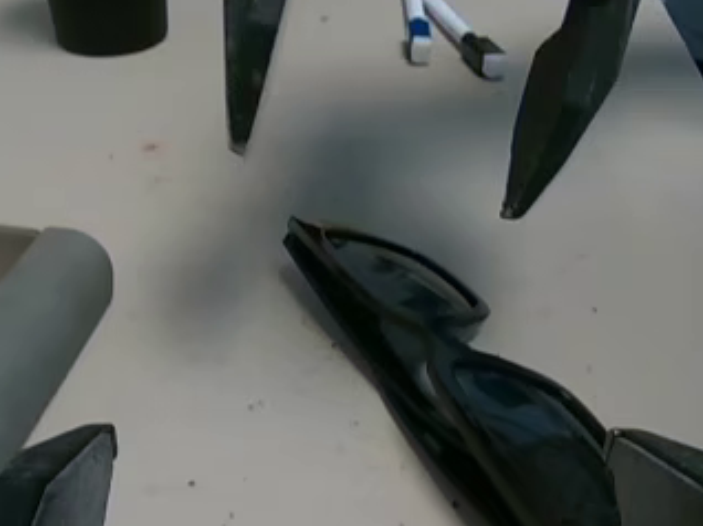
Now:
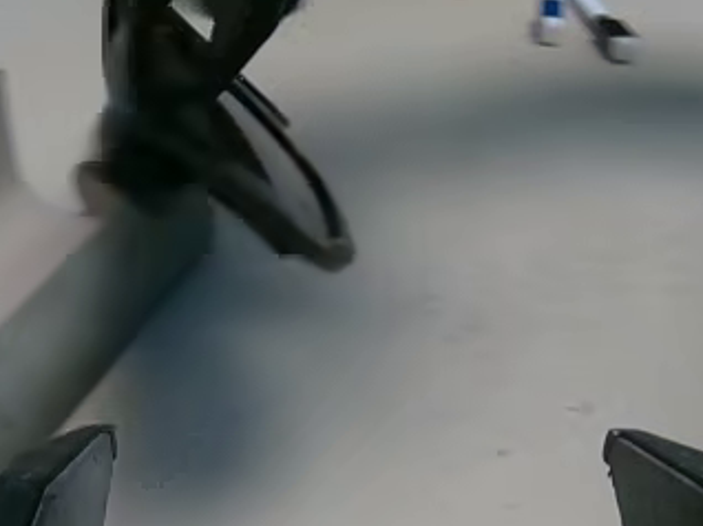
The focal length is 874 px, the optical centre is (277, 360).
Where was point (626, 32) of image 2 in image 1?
[492, 49]
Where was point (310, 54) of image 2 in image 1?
[184, 87]
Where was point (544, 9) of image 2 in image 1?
[413, 29]
